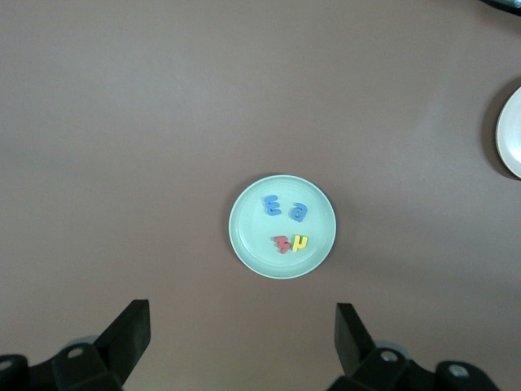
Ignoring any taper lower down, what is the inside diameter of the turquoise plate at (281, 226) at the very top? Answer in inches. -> 7.5
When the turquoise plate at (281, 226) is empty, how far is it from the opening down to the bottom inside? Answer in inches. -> 0.8
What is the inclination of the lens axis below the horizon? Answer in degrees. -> 81
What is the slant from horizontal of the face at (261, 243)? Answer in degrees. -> 2
